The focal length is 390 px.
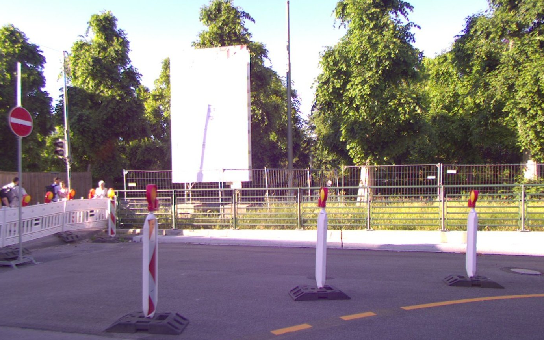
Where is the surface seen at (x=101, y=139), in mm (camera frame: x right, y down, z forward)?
(-8936, -1531, 20051)

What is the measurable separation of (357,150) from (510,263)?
34.4 ft

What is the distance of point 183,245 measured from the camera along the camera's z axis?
34.3 feet

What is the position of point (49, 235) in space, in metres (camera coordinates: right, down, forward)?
(-6.57, 1.84, 11.08)

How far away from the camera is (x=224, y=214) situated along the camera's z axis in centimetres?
1367

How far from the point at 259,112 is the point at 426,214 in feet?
28.5

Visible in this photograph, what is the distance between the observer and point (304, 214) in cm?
1266

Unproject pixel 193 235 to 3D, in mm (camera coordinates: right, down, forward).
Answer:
(-2389, 1901, 11600)

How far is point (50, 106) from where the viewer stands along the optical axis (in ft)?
61.5

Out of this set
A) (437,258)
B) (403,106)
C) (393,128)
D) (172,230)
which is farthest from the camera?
(393,128)

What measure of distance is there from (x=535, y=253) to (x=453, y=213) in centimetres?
264

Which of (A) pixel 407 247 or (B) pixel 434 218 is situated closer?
(A) pixel 407 247

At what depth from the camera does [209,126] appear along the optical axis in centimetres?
1465

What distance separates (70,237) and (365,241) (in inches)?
329

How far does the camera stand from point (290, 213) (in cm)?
1267

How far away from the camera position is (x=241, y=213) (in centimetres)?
1300

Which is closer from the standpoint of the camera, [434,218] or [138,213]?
[434,218]

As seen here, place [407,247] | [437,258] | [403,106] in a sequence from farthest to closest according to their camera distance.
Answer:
[403,106] → [407,247] → [437,258]

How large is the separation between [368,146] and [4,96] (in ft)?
66.9

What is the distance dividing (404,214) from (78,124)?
14.9m

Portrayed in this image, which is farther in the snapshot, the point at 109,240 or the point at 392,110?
the point at 392,110

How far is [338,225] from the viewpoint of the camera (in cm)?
1195

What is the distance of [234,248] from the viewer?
9.96 metres
